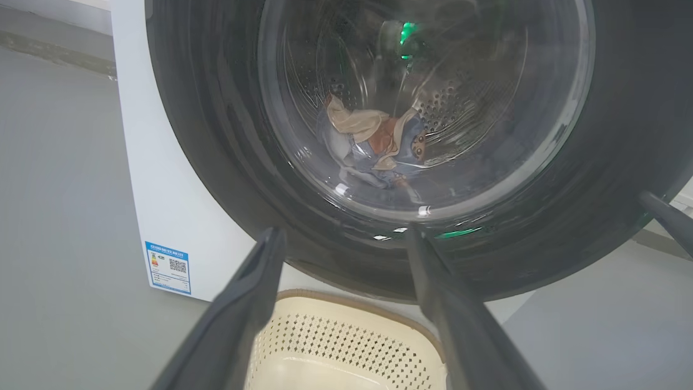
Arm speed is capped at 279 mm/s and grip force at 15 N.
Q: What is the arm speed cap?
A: 279 mm/s
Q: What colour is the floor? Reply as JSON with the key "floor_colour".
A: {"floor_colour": "grey"}
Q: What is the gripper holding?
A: Nothing
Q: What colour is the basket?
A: Cream
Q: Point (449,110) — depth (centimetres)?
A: Maybe 35.7 cm.
